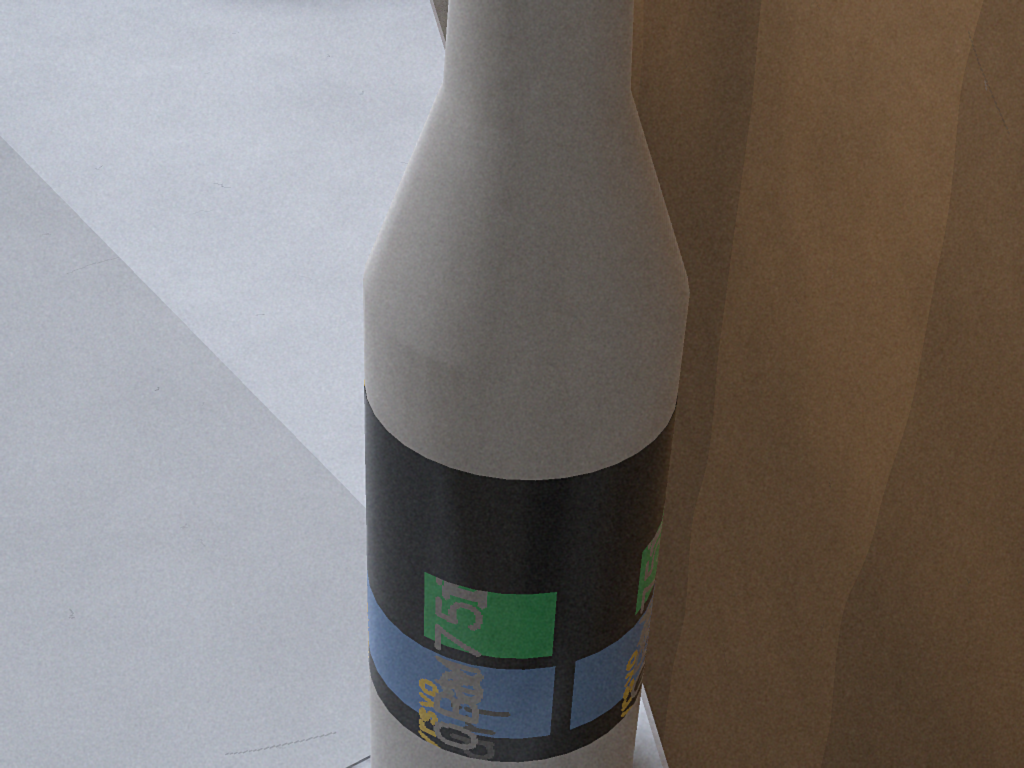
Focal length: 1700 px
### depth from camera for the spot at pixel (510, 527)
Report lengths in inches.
12.2

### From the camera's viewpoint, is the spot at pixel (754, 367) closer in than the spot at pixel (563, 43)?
No

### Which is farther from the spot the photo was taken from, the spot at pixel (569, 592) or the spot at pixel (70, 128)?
spot at pixel (70, 128)

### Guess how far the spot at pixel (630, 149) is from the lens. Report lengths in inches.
11.3

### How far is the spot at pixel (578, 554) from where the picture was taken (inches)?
12.5

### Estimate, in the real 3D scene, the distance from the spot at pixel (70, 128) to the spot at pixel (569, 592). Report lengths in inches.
15.2

